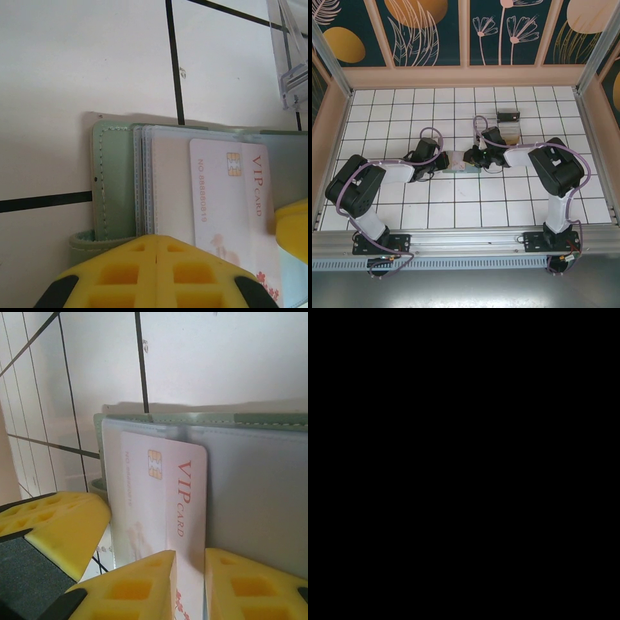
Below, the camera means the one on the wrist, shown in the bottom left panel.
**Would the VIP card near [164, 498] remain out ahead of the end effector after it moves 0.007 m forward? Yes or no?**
Yes

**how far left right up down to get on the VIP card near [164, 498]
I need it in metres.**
Left by 0.011 m; up by 0.017 m

